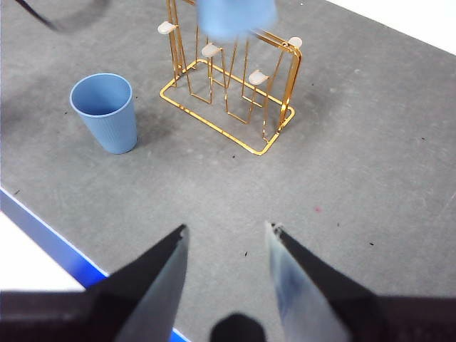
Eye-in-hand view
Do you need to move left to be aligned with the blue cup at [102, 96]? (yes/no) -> Yes
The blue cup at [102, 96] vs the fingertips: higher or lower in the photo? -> Higher
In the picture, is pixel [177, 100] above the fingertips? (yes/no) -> Yes
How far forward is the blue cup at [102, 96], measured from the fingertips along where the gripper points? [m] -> 0.384 meters
